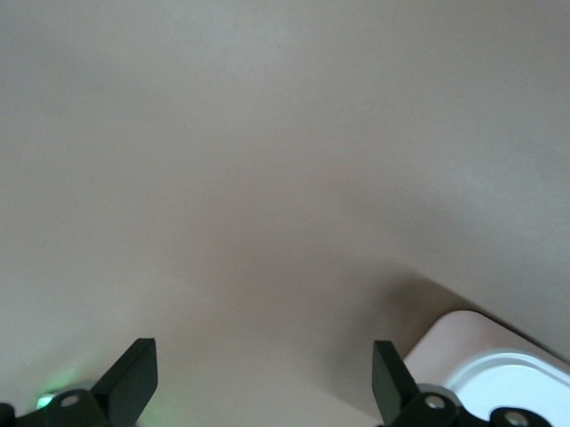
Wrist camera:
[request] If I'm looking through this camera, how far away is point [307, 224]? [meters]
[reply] 0.525 meters
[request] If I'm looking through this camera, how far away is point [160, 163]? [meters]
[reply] 0.517 meters
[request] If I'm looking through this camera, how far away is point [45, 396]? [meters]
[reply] 0.649 meters
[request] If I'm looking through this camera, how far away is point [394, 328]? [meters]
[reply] 0.559 meters
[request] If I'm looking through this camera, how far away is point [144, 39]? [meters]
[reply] 0.474 meters
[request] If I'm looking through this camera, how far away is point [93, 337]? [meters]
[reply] 0.608 meters
